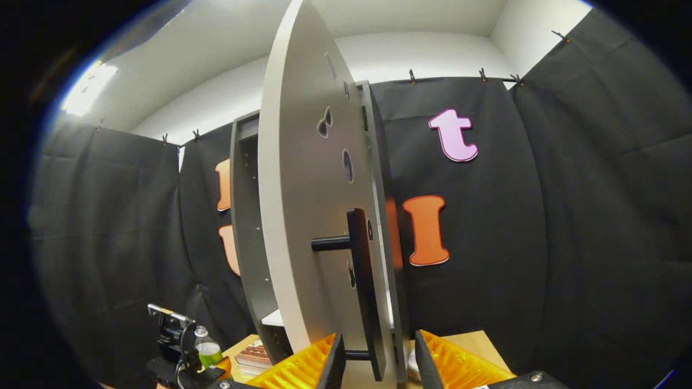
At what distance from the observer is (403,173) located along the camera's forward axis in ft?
2.311

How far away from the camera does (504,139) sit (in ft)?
2.187

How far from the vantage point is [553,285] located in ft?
1.711

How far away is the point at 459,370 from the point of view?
6.6 centimetres

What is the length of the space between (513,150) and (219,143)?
1252 millimetres

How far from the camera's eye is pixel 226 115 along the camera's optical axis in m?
1.224

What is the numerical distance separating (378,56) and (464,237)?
1008 mm

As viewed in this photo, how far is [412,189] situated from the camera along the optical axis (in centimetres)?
69.1

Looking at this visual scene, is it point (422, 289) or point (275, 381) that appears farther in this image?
point (422, 289)

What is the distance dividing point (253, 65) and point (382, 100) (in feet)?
3.749

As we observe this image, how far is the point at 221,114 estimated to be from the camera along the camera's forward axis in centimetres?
123.4

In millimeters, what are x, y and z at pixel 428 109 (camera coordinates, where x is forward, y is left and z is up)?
(730, -268, 339)

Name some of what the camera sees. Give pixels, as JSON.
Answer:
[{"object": "handle", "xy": [362, 288]}]

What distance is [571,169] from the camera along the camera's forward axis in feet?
1.601

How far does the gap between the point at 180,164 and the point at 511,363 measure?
71.17 inches

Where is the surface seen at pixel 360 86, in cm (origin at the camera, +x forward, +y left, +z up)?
(41.7, -2.2, 24.1)

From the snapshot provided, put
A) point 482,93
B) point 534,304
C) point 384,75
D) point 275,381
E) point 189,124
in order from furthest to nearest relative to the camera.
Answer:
point 189,124 → point 384,75 → point 482,93 → point 534,304 → point 275,381

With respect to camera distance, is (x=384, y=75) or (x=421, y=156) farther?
(x=384, y=75)
